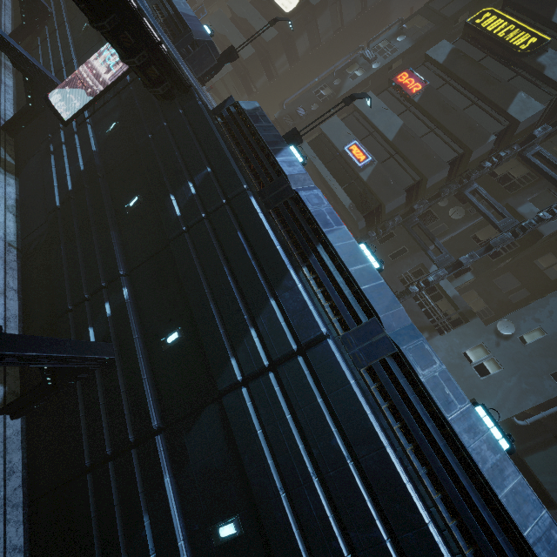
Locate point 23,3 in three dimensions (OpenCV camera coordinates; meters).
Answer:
(-19.83, -21.32, 21.62)

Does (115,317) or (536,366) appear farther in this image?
(536,366)

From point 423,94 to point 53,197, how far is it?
24025mm

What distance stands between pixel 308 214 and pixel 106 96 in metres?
15.2

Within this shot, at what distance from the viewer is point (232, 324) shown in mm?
8602

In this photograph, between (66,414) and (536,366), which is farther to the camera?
(536,366)

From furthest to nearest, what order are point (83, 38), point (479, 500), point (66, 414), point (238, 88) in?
point (238, 88) > point (83, 38) > point (66, 414) > point (479, 500)

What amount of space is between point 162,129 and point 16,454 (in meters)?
14.1

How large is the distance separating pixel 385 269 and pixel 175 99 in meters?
16.2

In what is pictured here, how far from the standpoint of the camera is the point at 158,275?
10.6 metres

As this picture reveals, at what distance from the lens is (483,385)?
16.1 m

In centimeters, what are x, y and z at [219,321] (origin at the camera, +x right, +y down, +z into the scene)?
(-187, 137, 887)

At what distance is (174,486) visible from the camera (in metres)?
7.99

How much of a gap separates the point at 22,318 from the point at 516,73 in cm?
3141

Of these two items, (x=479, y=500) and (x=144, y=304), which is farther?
(x=144, y=304)

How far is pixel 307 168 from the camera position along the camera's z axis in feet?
81.5

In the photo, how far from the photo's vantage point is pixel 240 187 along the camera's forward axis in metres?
10.1

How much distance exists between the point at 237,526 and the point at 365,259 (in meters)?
7.98

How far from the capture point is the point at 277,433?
23.7 feet

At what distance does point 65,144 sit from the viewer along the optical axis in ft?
51.9

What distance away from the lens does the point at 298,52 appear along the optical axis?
3262 centimetres

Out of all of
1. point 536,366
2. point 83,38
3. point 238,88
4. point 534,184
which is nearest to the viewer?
point 536,366

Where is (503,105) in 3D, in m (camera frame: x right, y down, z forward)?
(14.01, -10.76, 17.34)
